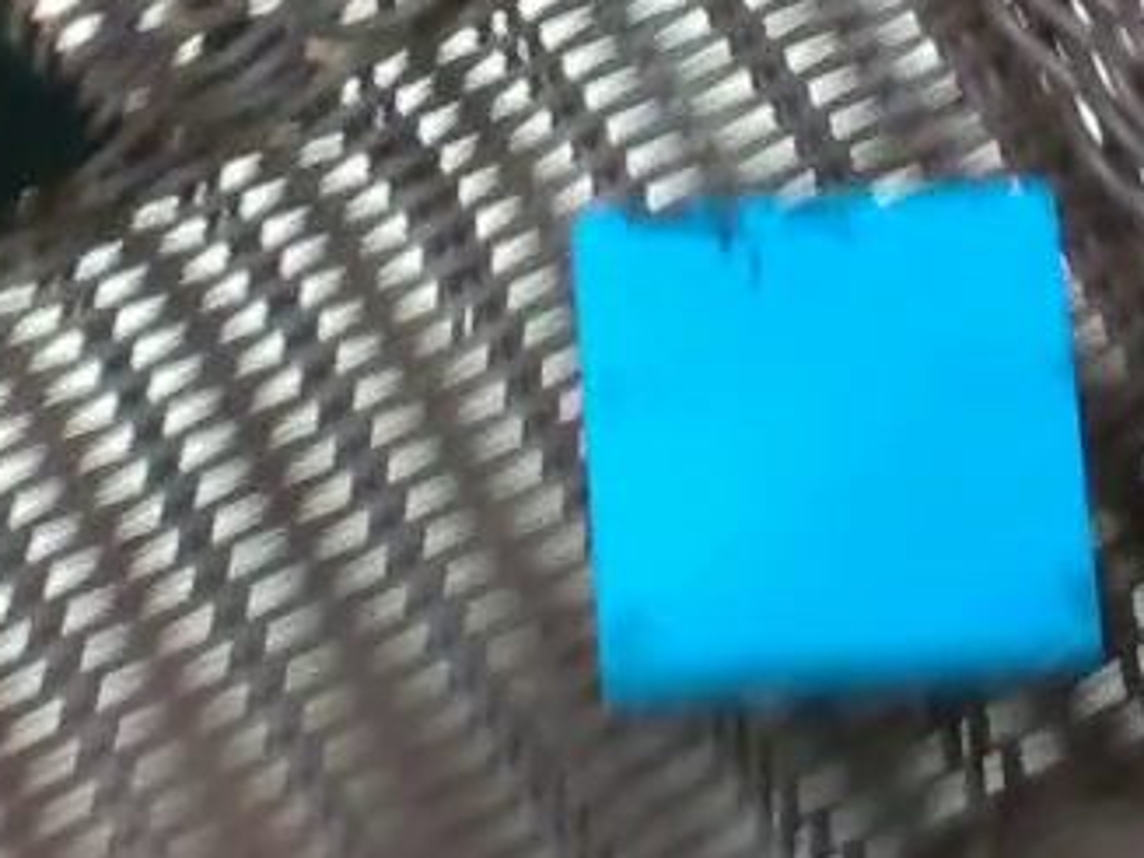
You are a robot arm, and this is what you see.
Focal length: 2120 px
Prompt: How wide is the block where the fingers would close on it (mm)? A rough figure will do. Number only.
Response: 50

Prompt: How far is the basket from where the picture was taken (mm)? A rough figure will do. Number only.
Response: 344

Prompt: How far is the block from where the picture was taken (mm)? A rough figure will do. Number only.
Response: 217

